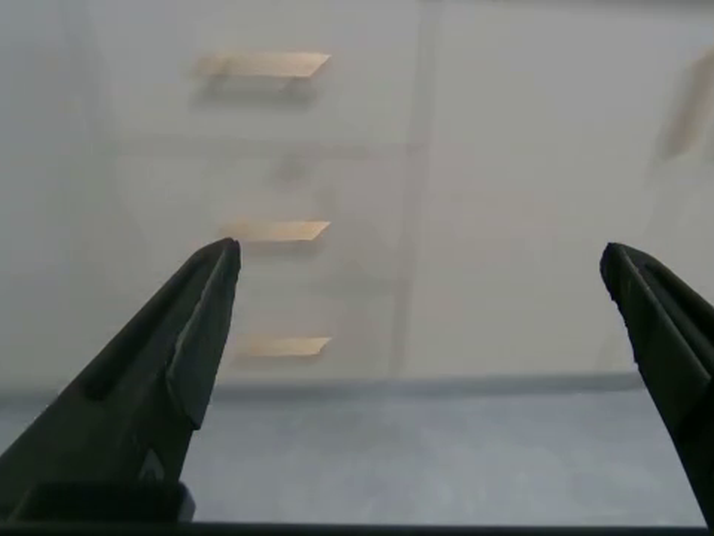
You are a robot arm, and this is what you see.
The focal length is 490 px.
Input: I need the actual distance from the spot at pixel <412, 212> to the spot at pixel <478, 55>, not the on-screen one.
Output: 9.5 inches
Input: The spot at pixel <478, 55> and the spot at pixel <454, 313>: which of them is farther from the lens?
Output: the spot at pixel <454, 313>
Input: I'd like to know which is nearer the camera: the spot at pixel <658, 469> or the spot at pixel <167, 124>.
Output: the spot at pixel <167, 124>
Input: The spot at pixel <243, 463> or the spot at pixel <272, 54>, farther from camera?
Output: the spot at pixel <243, 463>
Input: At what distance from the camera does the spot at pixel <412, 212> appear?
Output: 29.8 inches
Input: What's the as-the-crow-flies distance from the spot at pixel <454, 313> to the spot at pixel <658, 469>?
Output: 20.2 inches
